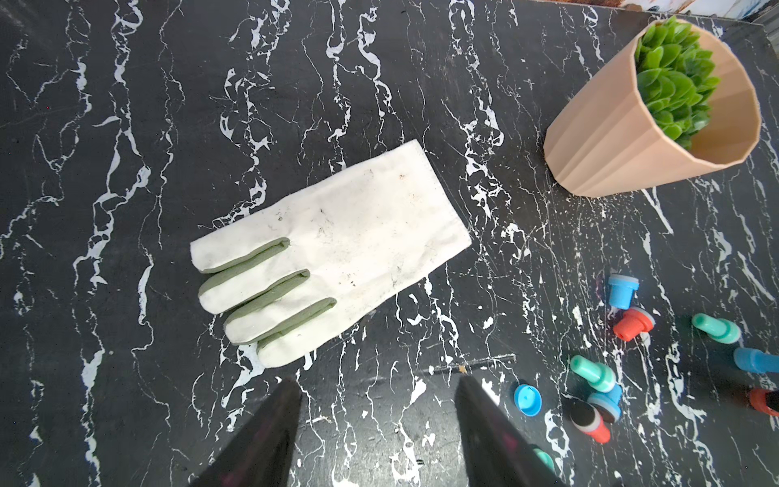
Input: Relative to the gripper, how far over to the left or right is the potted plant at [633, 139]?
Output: right 220 mm
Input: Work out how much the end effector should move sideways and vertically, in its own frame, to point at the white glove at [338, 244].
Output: left 42 mm, down 40 mm
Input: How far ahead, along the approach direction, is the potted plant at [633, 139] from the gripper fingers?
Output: 184 mm
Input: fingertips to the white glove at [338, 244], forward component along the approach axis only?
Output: 177 mm
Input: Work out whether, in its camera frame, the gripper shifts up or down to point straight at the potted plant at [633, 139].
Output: up
